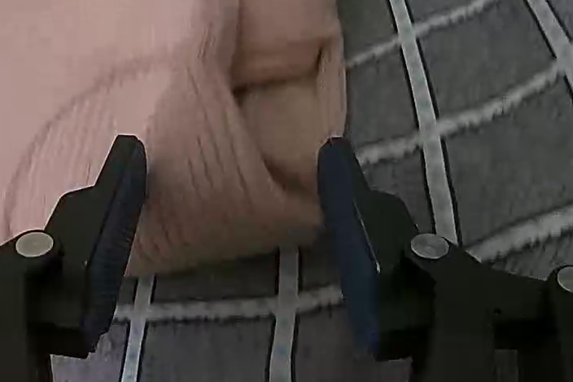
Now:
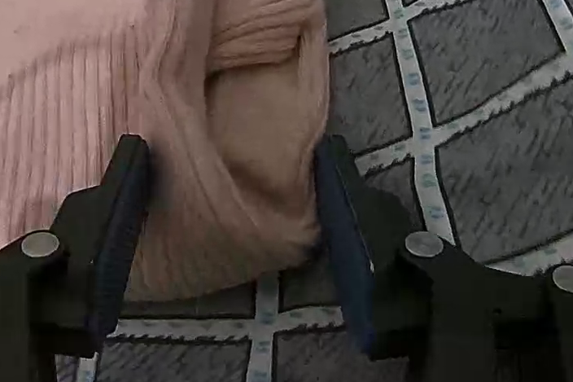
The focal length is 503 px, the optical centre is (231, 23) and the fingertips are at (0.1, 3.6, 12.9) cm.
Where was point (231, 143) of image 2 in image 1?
[261, 146]
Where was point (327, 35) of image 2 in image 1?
[344, 52]
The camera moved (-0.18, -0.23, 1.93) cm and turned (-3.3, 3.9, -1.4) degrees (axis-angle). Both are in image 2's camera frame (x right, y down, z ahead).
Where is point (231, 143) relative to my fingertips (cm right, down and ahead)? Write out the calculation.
Match in image 1: (261, 146)
Lens distortion: small
With the camera's turn undone = (261, 146) rotated by (3.3, -3.9, 1.4) degrees = (224, 116)
Disparity in y = 116 − 143 = -27 px
Pixels from centre = 116 − 23 = 93 px
Depth = (focal length × move down − pixels from centre × move ahead) ÷ disparity = (503 × (-0.23) − 93 × 1.93) ÷ (-27) = (-115.69 − 179.49) ÷ (-27) = -295.18 ÷ (-27) = 10.9 cm
Right of the camera = (x − centre x) × depth ÷ focal length = (231 − 231) × 10.9 ÷ 503 = 0.0 cm
Down from the camera = (y − centre y) × depth ÷ focal length = (143 − 23) × 10.9 ÷ 503 = 2.6 cm
From the fingertips = (right, down, depth) − fingertips = (0.0, 2.6, 10.9) − (0.1, 3.6, 12.9) = (-0.1, -1.0, -2.0) cm
Between the fingers? maybe
